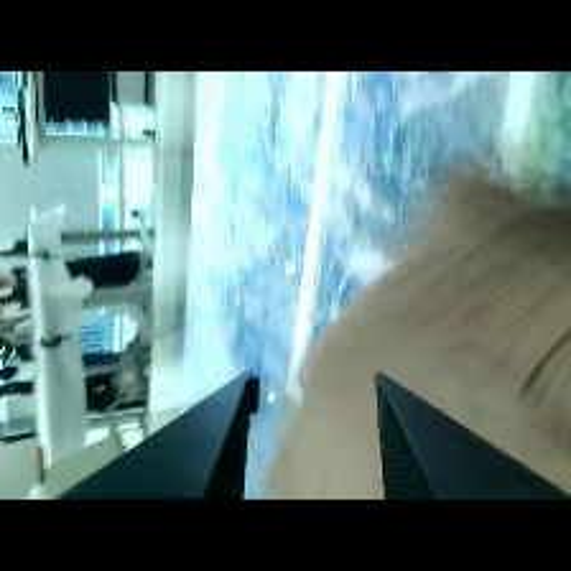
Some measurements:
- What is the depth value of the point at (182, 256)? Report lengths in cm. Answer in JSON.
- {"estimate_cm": 77.5}
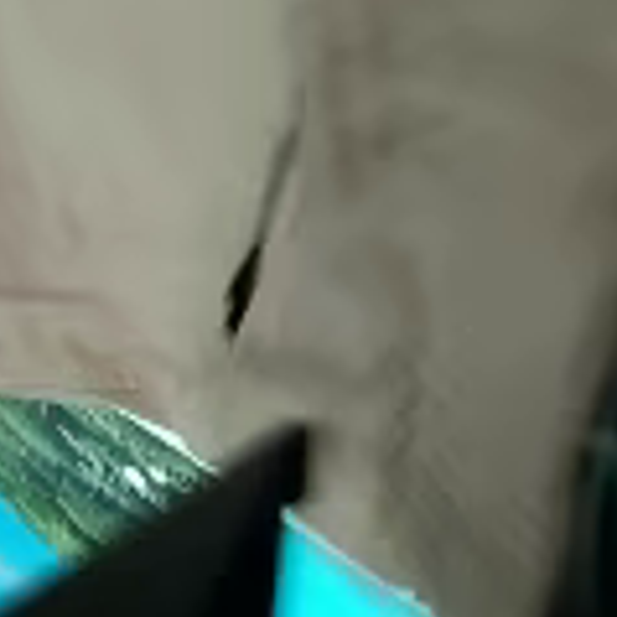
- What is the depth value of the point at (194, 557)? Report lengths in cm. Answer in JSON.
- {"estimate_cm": 12.1}
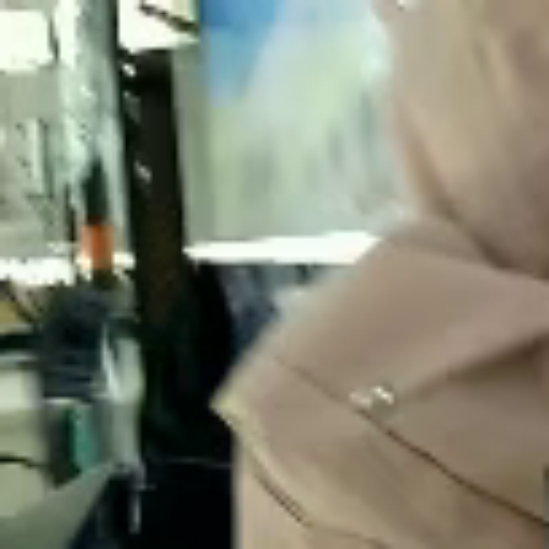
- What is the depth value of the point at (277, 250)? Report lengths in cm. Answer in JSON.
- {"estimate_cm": 85.0}
